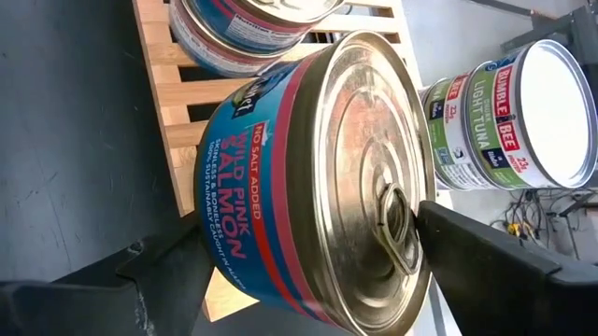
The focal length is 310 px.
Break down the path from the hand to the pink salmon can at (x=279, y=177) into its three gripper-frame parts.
0.015 m left, 0.029 m up, 0.030 m back.
